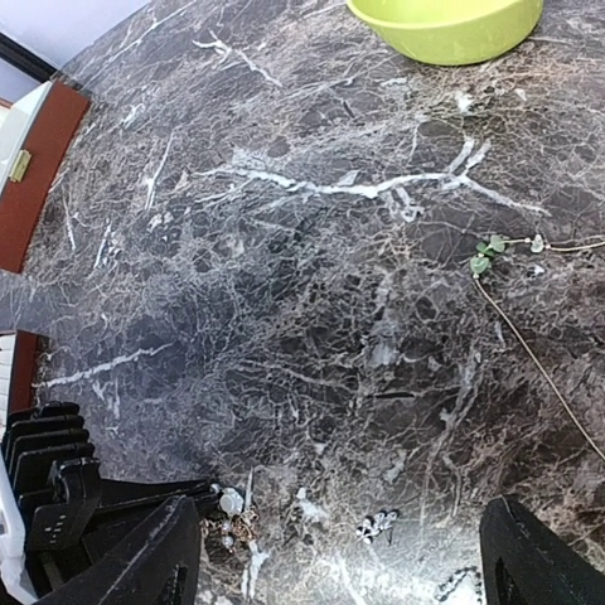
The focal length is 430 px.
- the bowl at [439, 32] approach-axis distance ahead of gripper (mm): 141
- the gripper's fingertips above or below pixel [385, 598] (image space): above
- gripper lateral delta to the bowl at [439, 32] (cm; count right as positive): 4
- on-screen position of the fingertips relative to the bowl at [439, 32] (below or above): below
